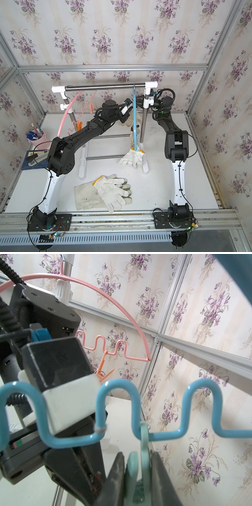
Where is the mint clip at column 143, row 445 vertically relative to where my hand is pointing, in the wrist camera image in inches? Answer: 0.8 in up
